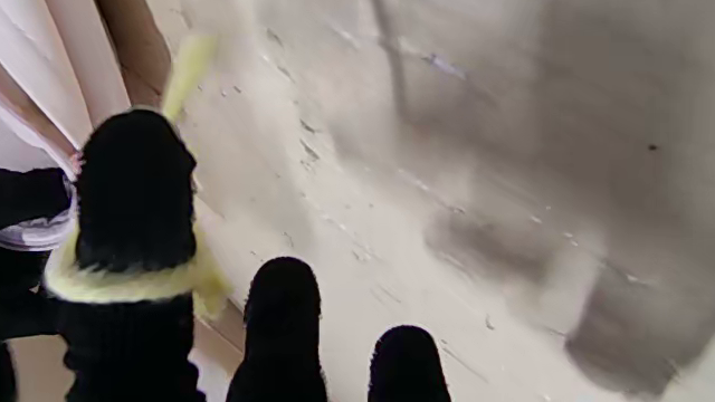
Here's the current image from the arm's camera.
<question>I'm trying to tell which is farther from the camera, pixel column 255, row 180 or pixel column 495, row 69. Use a full sentence.</question>
<answer>Of pixel column 255, row 180 and pixel column 495, row 69, the one farther from the camera is pixel column 255, row 180.</answer>
<question>I'm trying to tell which is farther from the camera, pixel column 682, row 137 or pixel column 364, row 83. Use a full sentence.</question>
<answer>Of pixel column 682, row 137 and pixel column 364, row 83, the one farther from the camera is pixel column 364, row 83.</answer>
<question>I'm trying to tell which is farther from the camera, pixel column 77, row 98 or pixel column 383, row 155. Use a full sentence.</question>
<answer>Of pixel column 77, row 98 and pixel column 383, row 155, the one farther from the camera is pixel column 77, row 98.</answer>
<question>So how far away from us is pixel column 456, row 373 in this picture (mm)? Use a full sentence.</question>
<answer>The distance from the camera to pixel column 456, row 373 comes out to 247 mm.</answer>
<question>Any idea how far pixel column 456, row 373 is from pixel column 495, row 69 (mm)? Use a full sentence.</question>
<answer>Pixel column 495, row 69 lies at a distance from pixel column 456, row 373 of about 156 mm.</answer>
